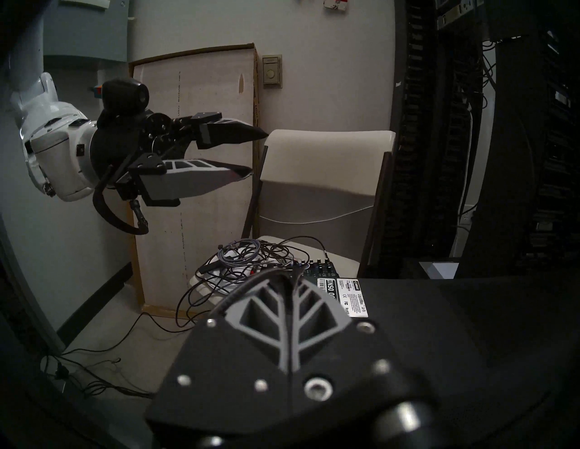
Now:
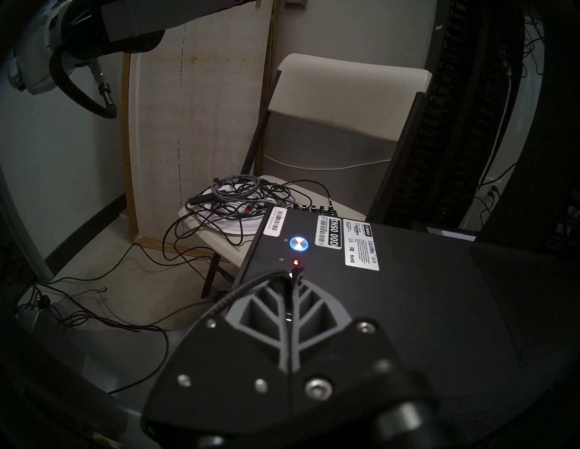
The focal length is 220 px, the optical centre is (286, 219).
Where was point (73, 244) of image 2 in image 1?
[83, 316]
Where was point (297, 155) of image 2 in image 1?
[289, 212]
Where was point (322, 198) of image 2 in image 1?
[317, 251]
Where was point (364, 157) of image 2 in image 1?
[349, 206]
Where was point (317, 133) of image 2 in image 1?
[305, 191]
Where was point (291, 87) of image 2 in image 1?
[277, 159]
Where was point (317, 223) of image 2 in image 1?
[317, 285]
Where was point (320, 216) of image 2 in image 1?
[318, 279]
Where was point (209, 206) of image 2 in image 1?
[217, 273]
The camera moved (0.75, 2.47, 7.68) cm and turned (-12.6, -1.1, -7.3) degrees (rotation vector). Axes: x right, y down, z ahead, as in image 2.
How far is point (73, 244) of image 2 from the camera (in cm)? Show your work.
Same point in image 1: (83, 316)
Lens distortion: too large to triangulate
Depth ≈ 91.4 cm
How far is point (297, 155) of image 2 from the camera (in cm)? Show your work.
Same point in image 1: (289, 212)
Lens distortion: small
Without the rotation = (289, 212) rotated by (12.6, 1.1, 7.3) degrees = (297, 163)
Parallax in y = 163 - 155 = 8 px, too small to triangulate
Depth ≈ 103.4 cm
